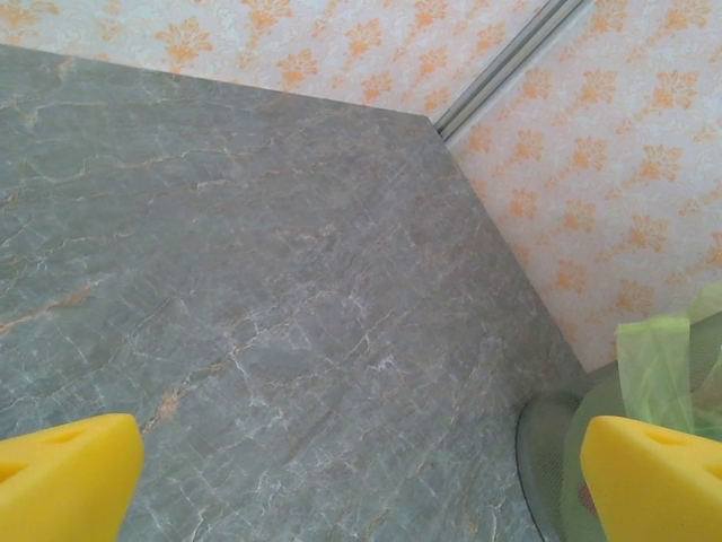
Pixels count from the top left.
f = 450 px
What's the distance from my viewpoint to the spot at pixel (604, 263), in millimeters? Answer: approximately 660 mm
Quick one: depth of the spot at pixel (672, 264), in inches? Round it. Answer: approximately 24 in
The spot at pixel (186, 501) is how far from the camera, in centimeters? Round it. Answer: approximately 28 cm
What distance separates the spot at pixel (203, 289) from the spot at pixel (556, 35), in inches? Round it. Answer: approximately 25 in
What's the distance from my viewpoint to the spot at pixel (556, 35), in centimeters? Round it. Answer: approximately 66 cm
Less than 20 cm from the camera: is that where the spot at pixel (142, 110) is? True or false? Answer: false
